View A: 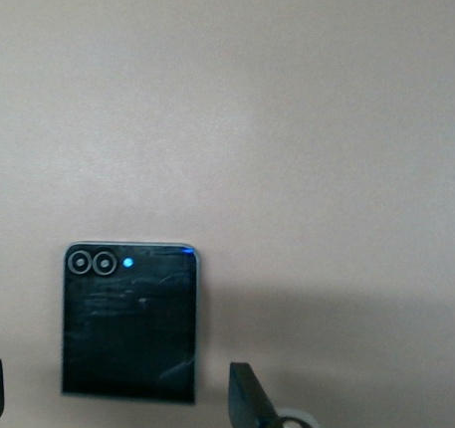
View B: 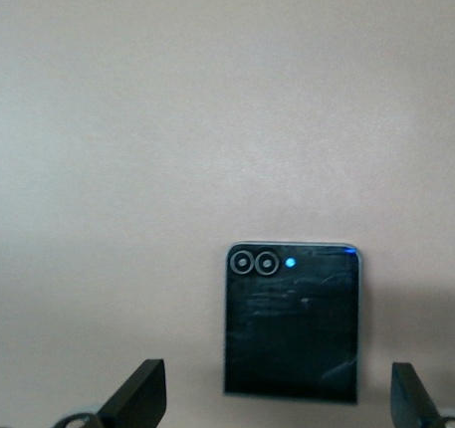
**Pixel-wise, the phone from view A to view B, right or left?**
right

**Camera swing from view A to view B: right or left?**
left

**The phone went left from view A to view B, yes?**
no

